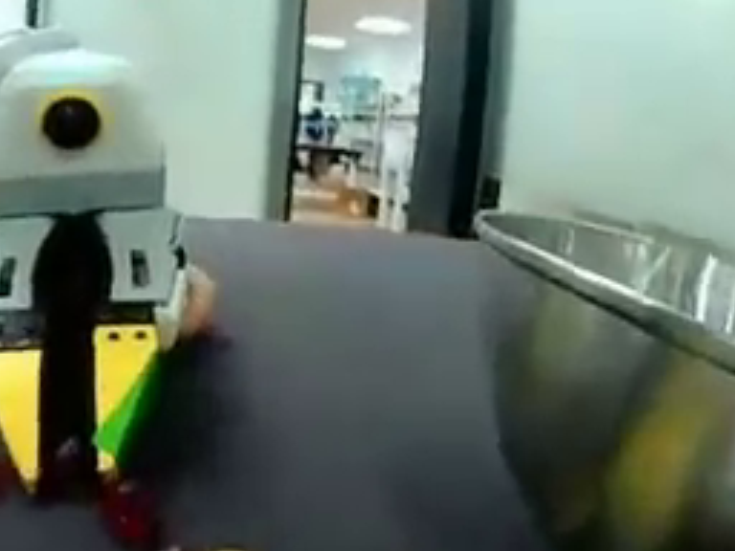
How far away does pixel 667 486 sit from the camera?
3.50 inches

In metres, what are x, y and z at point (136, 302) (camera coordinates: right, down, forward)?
(-0.080, 0.009, 0.201)

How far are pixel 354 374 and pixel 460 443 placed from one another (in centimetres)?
7.0

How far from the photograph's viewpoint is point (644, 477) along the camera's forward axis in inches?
3.66

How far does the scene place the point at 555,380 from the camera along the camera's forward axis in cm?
11.2

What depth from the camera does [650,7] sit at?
570 mm

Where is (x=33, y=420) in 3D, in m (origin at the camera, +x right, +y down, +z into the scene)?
(-0.095, 0.042, 0.152)

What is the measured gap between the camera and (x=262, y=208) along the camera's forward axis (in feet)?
5.93

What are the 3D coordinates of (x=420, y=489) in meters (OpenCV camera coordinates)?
(0.020, 0.069, 0.193)

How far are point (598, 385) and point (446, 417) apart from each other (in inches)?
6.18

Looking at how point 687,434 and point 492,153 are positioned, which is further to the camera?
point 492,153

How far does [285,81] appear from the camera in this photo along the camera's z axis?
1.74m

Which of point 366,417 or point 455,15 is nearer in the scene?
point 366,417

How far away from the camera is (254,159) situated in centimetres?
176.6

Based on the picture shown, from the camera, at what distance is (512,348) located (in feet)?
0.42

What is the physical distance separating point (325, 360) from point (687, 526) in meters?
0.22

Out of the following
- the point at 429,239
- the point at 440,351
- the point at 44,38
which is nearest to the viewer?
the point at 44,38

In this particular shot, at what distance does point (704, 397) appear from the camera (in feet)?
0.27

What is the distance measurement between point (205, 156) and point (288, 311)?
148.2cm

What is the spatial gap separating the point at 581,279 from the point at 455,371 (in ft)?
0.69

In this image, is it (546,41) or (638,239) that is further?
(546,41)

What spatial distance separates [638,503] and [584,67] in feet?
2.28

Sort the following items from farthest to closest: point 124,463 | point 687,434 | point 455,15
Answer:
1. point 455,15
2. point 124,463
3. point 687,434
